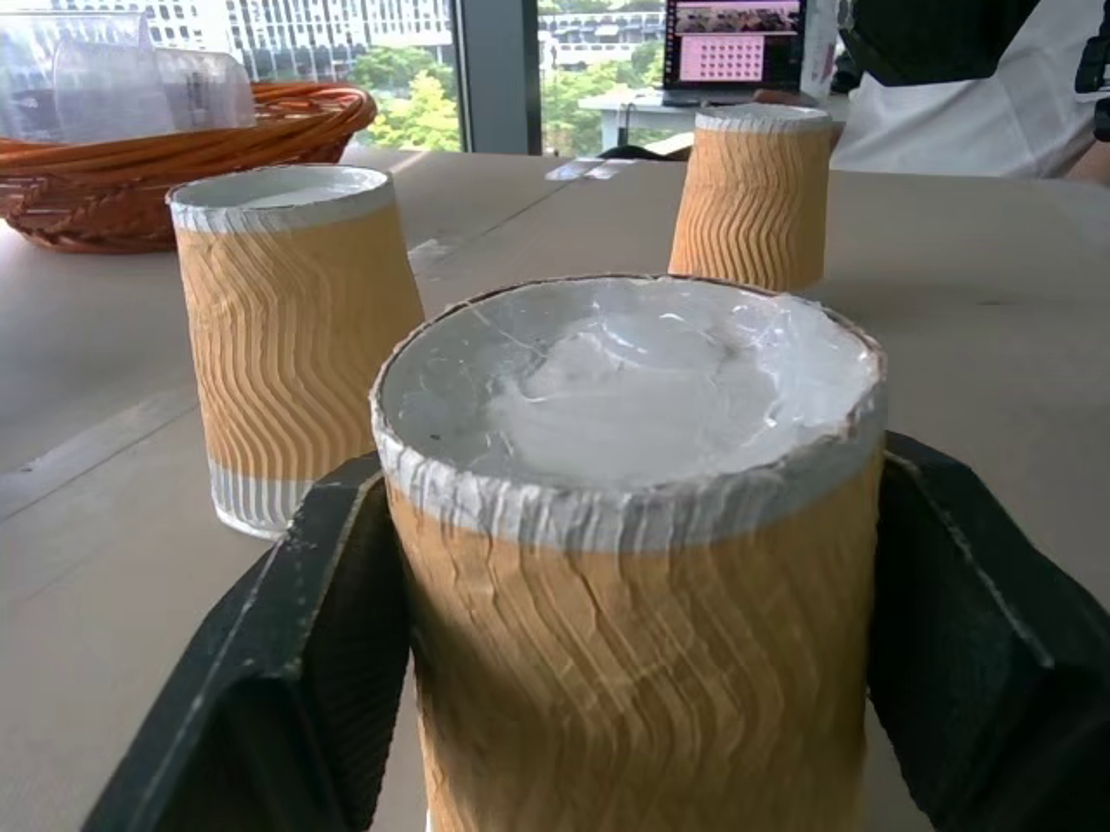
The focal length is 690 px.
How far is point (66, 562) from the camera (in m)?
0.176
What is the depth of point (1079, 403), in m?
0.226
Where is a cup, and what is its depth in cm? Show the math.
Location: (630, 463)
Endpoints: (406, 553), (873, 553)
Apparent size = 873 − 406 = 467 px
Actual size ≈ 4.7 cm
Depth = focal length × actual size / apparent size = 690 × 4.7 / 467 = 6.9 cm
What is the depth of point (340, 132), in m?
0.423
